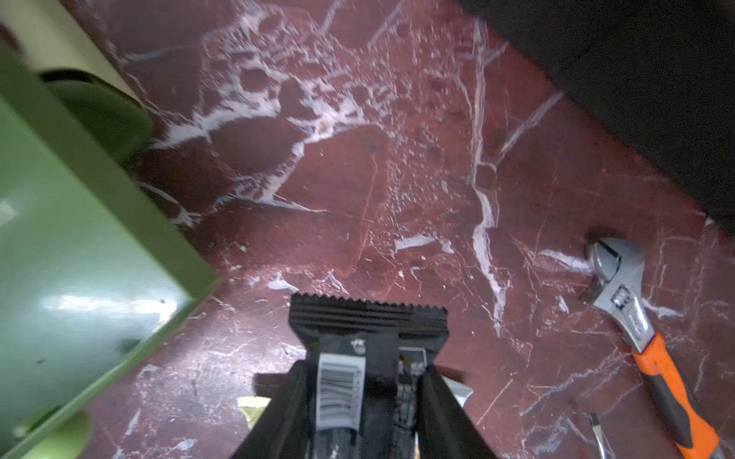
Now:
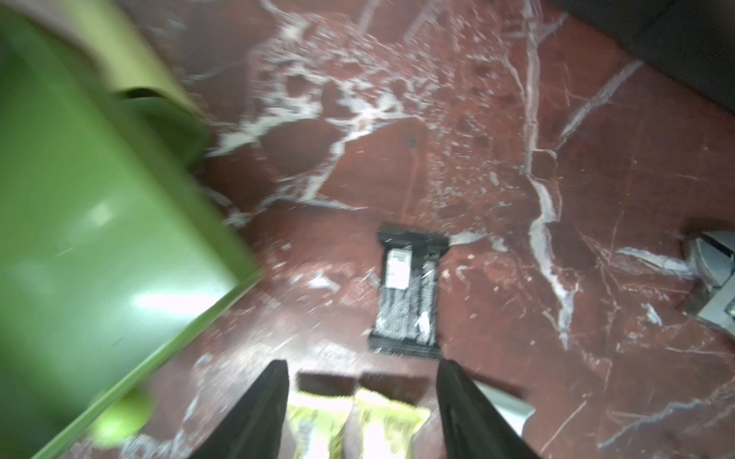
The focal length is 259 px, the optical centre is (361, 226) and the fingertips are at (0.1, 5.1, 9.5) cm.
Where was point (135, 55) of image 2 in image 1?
[57, 28]
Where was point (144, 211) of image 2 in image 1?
[69, 209]
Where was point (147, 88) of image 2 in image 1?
[74, 70]
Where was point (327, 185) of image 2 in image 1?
[286, 186]
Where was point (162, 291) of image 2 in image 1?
[96, 303]
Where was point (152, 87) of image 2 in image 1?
[79, 68]
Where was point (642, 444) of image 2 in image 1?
[551, 409]
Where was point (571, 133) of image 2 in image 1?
[508, 150]
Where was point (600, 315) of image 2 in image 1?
[525, 306]
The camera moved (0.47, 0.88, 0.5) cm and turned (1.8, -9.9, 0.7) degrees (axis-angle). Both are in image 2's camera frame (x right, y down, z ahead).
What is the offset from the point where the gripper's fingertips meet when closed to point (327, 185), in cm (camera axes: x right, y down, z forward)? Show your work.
Match in image 1: (286, 186)
Lens distortion: small
Without the rotation = (286, 186) rotated by (-1.8, 9.9, -0.7) degrees = (332, 196)
Shift in y = 196 − 185 = 11 px
Pixels from centre = 196 − 226 = -30 px
Depth = (focal length × move down − pixels from centre × move ahead) ÷ shift = (259 × 0.88 − (-30) × 0.5) ÷ 11 = (227.92 − (-15)) ÷ 11 = 242.92 ÷ 11 = 22.1 cm
Right of the camera ≈ -2.9 cm
Down from the camera ≈ -3.3 cm
Offset = (right, down, depth) − fingertips = (-2.9, -3.3, 22.1) − (0.1, 5.1, 9.5) = (-3.0, -8.4, 12.6) cm
Between the fingers? no
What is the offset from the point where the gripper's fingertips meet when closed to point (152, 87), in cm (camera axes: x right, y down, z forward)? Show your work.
Match in image 1: (79, 68)
Lens distortion: small
Without the rotation = (79, 68) rotated by (-1.8, 9.9, -0.7) degrees = (164, 104)
Shift in y = 104 − 87 = 17 px
Pixels from centre = 104 − 226 = -122 px
Depth = (focal length × move down − pixels from centre × move ahead) ÷ shift = (259 × 0.88 − (-122) × 0.5) ÷ 17 = (227.92 − (-61)) ÷ 17 = 288.92 ÷ 17 = 17.0 cm
Right of the camera ≈ -13.8 cm
Down from the camera ≈ -8.6 cm
Offset = (right, down, depth) − fingertips = (-13.8, -8.6, 17.0) − (0.1, 5.1, 9.5) = (-13.9, -13.7, 7.5) cm
Between the fingers? no
